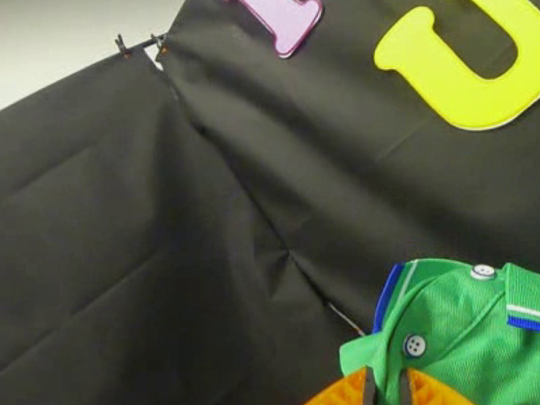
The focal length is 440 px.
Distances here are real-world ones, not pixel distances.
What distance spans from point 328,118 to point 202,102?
390 millimetres

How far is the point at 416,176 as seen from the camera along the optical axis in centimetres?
80.8

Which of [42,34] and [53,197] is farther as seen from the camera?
[42,34]

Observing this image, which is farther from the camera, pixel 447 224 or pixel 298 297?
pixel 298 297

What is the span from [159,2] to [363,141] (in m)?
1.628

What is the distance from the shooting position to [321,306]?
955mm

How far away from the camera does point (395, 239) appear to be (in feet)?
2.808

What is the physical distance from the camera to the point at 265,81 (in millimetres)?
986

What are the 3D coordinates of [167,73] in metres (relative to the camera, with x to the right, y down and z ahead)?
(-0.318, -0.415, 1.227)

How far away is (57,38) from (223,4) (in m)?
1.085

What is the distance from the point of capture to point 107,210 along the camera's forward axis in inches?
39.02

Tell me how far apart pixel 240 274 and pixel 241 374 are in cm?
25.7

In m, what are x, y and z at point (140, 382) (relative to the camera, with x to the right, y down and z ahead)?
(-0.294, 0.419, 0.830)

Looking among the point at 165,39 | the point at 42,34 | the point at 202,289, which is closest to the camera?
the point at 202,289

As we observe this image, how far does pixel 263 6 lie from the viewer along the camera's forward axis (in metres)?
0.951

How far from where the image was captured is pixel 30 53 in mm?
1621

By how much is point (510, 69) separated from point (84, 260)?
0.948 meters

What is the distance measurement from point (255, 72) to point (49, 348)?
834 millimetres

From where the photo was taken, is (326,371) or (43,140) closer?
(326,371)

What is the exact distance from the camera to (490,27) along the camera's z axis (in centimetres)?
63.3

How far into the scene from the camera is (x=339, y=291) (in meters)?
0.953

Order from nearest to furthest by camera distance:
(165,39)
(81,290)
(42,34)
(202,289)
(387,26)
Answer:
(387,26)
(81,290)
(202,289)
(165,39)
(42,34)

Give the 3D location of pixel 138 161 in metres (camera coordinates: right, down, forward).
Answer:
(-0.335, -0.110, 1.082)
